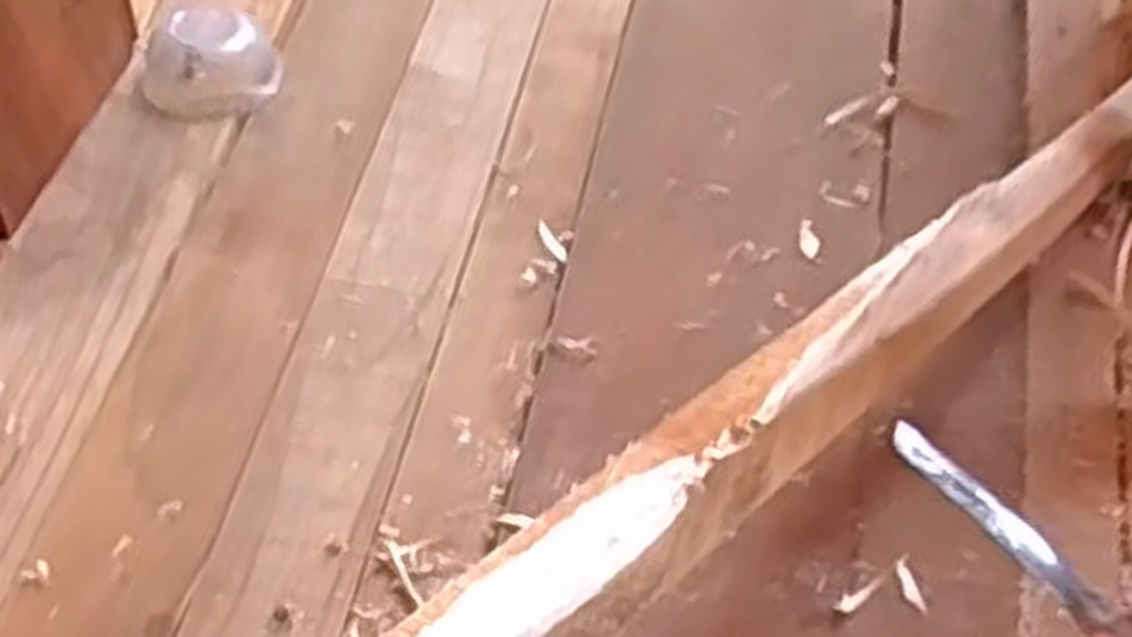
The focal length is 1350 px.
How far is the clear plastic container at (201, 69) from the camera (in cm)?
95.1
